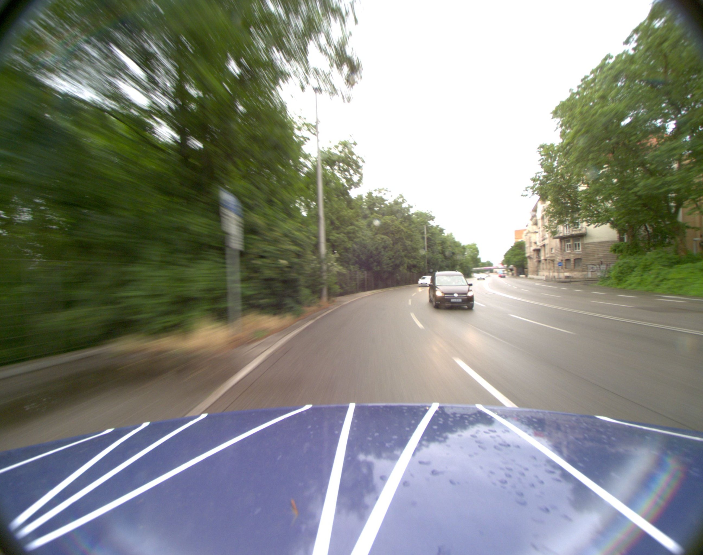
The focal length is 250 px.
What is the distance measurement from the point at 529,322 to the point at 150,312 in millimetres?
11520

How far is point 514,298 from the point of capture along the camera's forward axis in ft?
55.0

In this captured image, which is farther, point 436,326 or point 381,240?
point 381,240

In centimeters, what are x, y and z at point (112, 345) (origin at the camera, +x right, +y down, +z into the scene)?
(-632, 171, 649)

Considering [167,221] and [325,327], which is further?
[325,327]

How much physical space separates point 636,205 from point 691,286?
7.04 m

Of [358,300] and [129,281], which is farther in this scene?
[358,300]

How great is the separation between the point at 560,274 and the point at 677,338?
168 feet

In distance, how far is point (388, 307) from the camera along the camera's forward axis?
44.5ft

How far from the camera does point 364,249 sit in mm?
24776

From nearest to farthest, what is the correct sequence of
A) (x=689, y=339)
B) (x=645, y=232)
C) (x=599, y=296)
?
(x=689, y=339) → (x=599, y=296) → (x=645, y=232)

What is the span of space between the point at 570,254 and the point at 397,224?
3247 centimetres

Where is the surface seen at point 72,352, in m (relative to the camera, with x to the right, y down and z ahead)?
(-7.17, 1.83, 6.31)

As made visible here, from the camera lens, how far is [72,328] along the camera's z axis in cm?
602

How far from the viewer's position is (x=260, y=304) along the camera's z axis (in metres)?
7.32

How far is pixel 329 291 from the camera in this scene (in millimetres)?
14334

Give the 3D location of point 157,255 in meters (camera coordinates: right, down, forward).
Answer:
(-4.76, -0.61, 6.02)

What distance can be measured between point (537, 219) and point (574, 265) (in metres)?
26.1

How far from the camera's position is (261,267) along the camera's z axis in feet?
23.9

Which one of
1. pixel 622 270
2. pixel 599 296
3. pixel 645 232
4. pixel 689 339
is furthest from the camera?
pixel 645 232

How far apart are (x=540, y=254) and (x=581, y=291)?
5320cm

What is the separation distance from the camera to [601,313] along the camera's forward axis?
33.8 ft

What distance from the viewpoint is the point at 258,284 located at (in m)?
7.31
